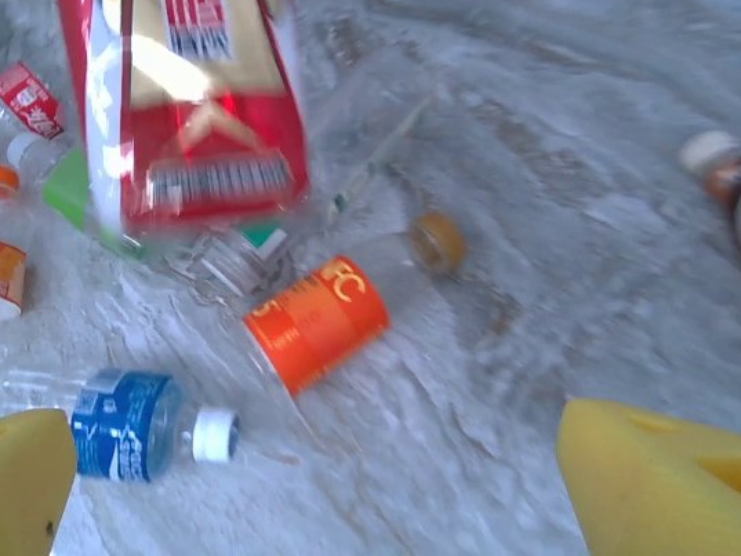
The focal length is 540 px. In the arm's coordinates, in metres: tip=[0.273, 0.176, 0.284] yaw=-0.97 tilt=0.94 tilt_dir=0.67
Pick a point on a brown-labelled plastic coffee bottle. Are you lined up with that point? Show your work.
Brown-labelled plastic coffee bottle: at (714, 155)
Where the gripper would land if lowered vertically: (354, 489)
Offset right in the picture: about 0.259 m
Offset up in the picture: about 0.202 m
Picture right, in the arm's axes = (cos(yaw), sin(yaw)) = (cos(-0.97), sin(-0.97)) = (0.565, -0.825)
Picture up, in the arm's axes = (-sin(yaw), cos(yaw)) = (0.825, 0.565)
Move = offset right * picture right + offset up * picture up = 0.259 * (0.565, -0.825) + 0.202 * (0.825, 0.565) = (0.313, -0.100) m
New position = tip + move = (0.273, 0.176) + (0.313, -0.100) = (0.586, 0.076) m
Distance to move = sqrt(0.313^2 + (-0.100)^2) = 0.329 m
Lined up (within 0.02 m)? 0.329 >= 0.02, so no
